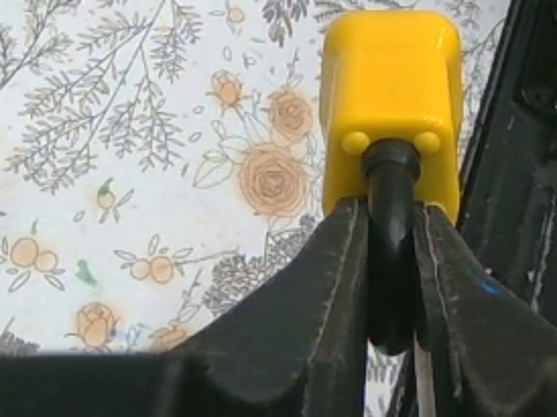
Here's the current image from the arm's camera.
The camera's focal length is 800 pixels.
| point (279, 90) distance to camera | 45.0 cm |
| camera-nearest of point (488, 171) and point (289, 336) | point (289, 336) |
| depth to point (383, 25) | 15.6 cm |
